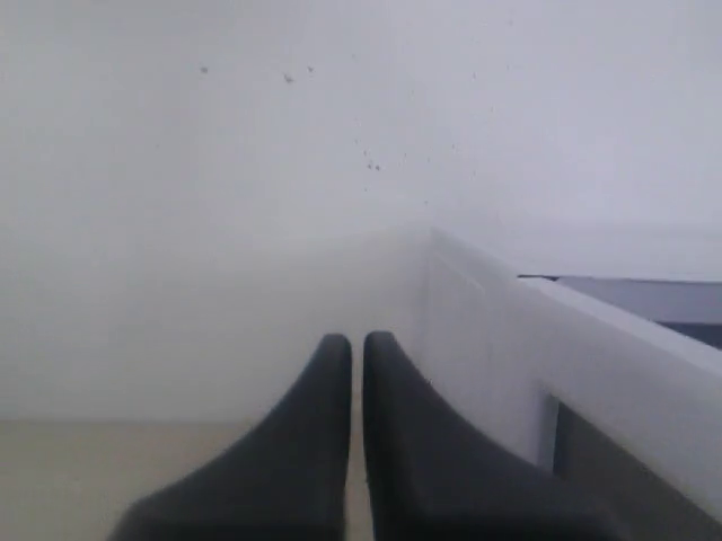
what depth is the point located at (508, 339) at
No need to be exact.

14 inches

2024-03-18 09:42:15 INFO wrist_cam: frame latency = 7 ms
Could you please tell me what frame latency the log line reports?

7 ms

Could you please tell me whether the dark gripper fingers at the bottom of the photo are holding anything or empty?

The gripper fingers appear to be empty.

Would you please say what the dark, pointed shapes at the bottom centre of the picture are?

The gripper's fingers

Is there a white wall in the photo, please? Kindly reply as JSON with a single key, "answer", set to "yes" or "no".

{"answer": "yes"}

